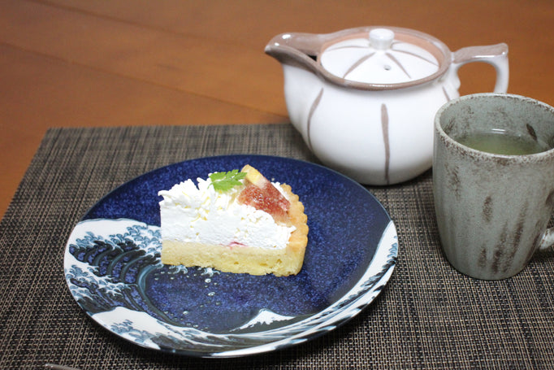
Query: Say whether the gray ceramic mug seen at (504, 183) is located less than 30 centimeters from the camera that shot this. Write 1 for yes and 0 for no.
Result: 0
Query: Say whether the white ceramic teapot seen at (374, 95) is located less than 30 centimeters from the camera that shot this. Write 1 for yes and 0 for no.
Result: 0
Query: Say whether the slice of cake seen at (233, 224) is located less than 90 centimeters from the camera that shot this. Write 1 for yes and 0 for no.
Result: 1
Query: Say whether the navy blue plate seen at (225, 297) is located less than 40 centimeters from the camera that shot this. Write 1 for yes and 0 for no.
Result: 0
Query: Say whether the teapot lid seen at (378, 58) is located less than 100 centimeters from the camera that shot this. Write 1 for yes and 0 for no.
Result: 1
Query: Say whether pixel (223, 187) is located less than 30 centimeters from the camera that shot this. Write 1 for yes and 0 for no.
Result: 0
